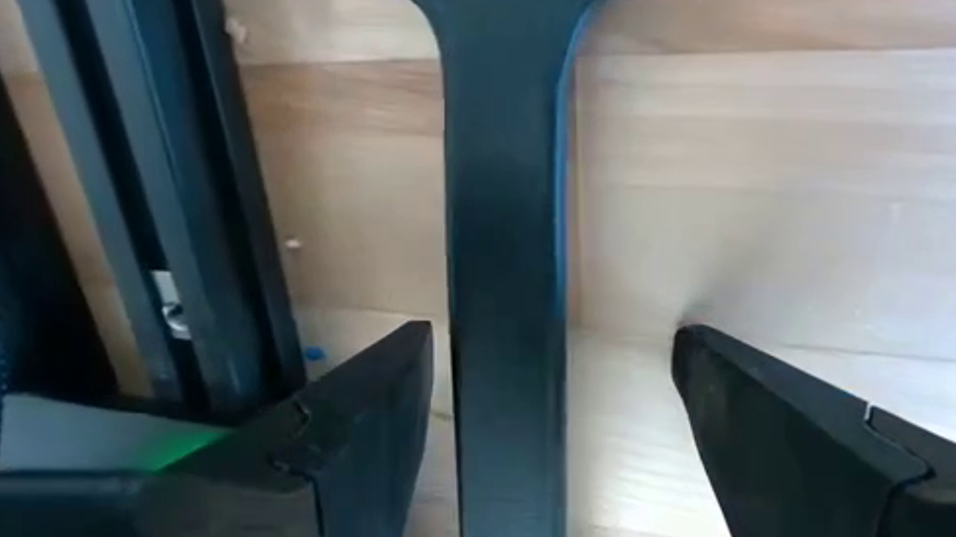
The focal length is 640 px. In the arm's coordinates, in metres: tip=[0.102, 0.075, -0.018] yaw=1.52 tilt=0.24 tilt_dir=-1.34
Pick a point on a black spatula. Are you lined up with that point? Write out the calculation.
Black spatula: pixel (498, 233)
Where the gripper would land: (558, 349)
Offset right in the image ≈ -0.006 m
Offset up in the image ≈ 0.029 m
Image right, in the arm's axes = (cos(yaw), sin(yaw)) = (cos(1.52), sin(1.52)) = (0.051, 0.999)
Image up, in the arm's axes = (-sin(yaw), cos(yaw)) = (-0.999, 0.051)
Move = offset right × image right + offset up × image up = -0.006 × (0.051, 0.999) + 0.029 × (-0.999, 0.051) = (-0.029, -0.005) m
New position = tip + move = (0.102, 0.075) + (-0.029, -0.005) = (0.073, 0.070) m
Distance to move = √((-0.029)² + (-0.005)²) = 0.029 m
Lined up (within 0.02 m)? 0.029 ≥ 0.02, so no
